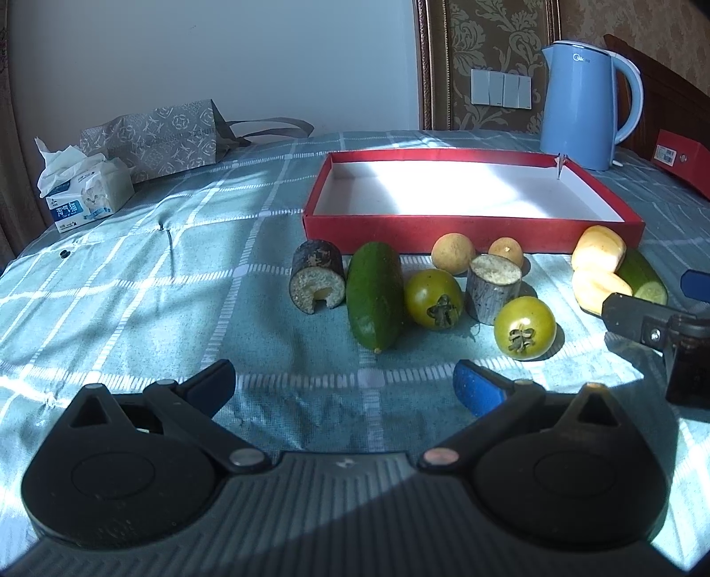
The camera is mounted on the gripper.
Tell me if the green cucumber at (x=375, y=300) is farther away than the checked teal cloth at (x=133, y=284).
No.
Tell me if the grey paper bag at (x=155, y=138) is farther away than the red tray at (x=471, y=227).
Yes.
Tell me if the spot at (x=528, y=305) is farther away than the tissue pack at (x=87, y=198).
No.
Tell me if the spot at (x=469, y=240) is farther away than the spot at (x=474, y=302).
Yes.
Tell me if the spot at (x=251, y=62) is farther away than the spot at (x=428, y=194).
Yes.
Tell me if the spot at (x=153, y=458) is farther away than the spot at (x=607, y=241).
No.
